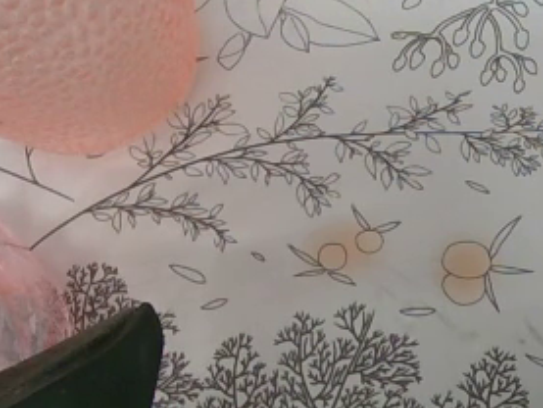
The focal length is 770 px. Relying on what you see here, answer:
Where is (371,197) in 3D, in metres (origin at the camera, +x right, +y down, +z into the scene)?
(0.023, -0.002, 0.179)

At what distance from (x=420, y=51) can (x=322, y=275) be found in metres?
0.06

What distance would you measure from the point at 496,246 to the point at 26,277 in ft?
0.35

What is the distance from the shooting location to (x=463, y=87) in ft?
0.60

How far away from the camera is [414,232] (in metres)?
0.17

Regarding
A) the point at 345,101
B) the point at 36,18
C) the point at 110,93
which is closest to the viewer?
the point at 36,18

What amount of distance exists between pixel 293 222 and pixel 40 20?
7.2 cm

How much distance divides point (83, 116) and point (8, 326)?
0.05m

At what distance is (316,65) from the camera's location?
192 mm

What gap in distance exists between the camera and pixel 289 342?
17.2 cm

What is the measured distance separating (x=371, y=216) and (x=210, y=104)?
0.05m

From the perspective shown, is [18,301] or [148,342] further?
[18,301]

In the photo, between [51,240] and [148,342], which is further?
[51,240]

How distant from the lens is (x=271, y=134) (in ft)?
0.62

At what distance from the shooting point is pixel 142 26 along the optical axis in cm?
15.4

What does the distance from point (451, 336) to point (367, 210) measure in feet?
0.11

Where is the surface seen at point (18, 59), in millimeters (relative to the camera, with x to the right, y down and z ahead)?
(-41, -24, 138)

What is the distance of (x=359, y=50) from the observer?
0.19 meters

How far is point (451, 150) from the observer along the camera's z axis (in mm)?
179

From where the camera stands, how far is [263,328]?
0.17 meters

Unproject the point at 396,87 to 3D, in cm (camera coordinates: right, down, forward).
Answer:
(3.1, -2.8, 18.6)

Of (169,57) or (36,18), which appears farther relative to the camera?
(169,57)

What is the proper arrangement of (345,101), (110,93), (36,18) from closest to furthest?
(36,18) < (110,93) < (345,101)
